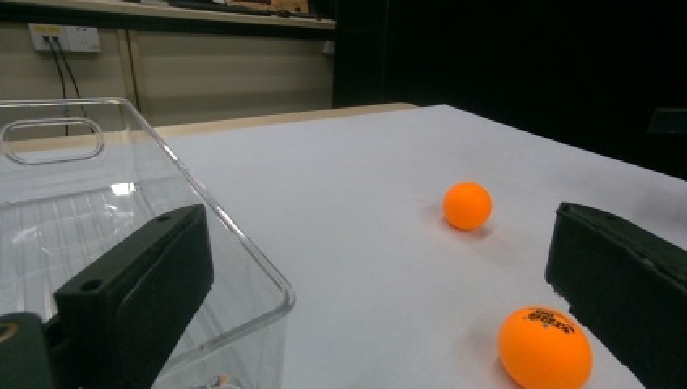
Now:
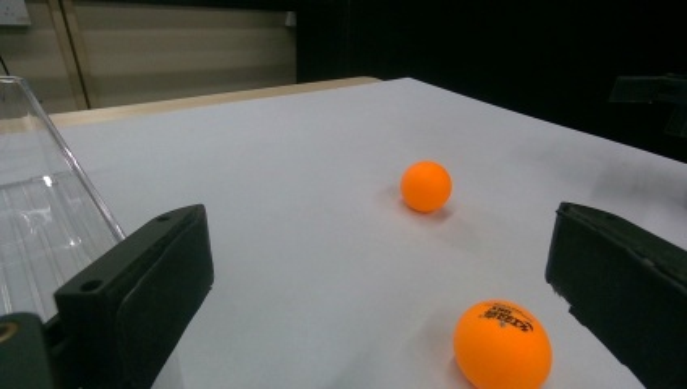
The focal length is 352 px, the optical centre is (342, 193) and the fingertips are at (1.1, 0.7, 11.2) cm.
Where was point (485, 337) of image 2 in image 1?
[529, 337]
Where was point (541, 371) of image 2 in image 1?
[583, 371]
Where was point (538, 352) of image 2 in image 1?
[579, 353]
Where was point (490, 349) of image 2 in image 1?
[533, 347]
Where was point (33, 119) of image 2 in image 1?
[131, 132]
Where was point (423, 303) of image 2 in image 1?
[467, 310]
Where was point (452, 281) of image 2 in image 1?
[494, 292]
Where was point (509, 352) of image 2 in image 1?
[552, 351]
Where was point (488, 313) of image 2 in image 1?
[532, 316]
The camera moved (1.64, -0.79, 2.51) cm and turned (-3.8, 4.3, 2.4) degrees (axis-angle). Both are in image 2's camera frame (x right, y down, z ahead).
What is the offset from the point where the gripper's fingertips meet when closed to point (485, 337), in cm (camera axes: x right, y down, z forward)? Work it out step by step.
Match in image 1: (529, 337)
Lens distortion: small
With the camera's turn undone = (529, 337) rotated by (3.8, -4.3, -2.4) degrees = (498, 299)
Shift in y = 299 - 337 = -38 px
Pixels from centre = 299 - 193 = 106 px
Depth = (focal length * move down - pixels from centre * move ahead) / shift = (352 * (-0.79) - 106 * 2.51) / (-38) = (-278.08 - 266.06) / (-38) = -544.14 / (-38) = 14.3 cm
Right of the camera = (x - centre x) * depth / focal length = (485 - 342) * 14.3 / 352 = 5.8 cm
Down from the camera = (y - centre y) * depth / focal length = (337 - 193) * 14.3 / 352 = 5.9 cm
From the fingertips = (right, down, depth) - fingertips = (5.8, 5.9, 14.3) - (1.1, 0.7, 11.2) = (4.7, 5.2, 3.1) cm
Is that point where the fingertips would close? no
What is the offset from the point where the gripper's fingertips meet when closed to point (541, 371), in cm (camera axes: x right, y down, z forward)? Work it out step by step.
Match in image 1: (583, 371)
Lens distortion: small
With the camera's turn undone = (583, 371) rotated by (3.8, -4.3, -2.4) degrees = (546, 326)
Shift in y = 326 - 371 = -45 px
Pixels from centre = 326 - 193 = 133 px
Depth = (focal length * move down - pixels from centre * move ahead) / shift = (352 * (-0.79) - 133 * 2.51) / (-45) = (-278.08 - 333.83) / (-45) = -611.91 / (-45) = 13.6 cm
Right of the camera ≈ 7.8 cm
Down from the camera ≈ 7.0 cm
From the fingertips = (right, down, depth) - fingertips = (7.8, 7.0, 13.6) - (1.1, 0.7, 11.2) = (6.7, 6.3, 2.4) cm
Is that point where the fingertips would close? no
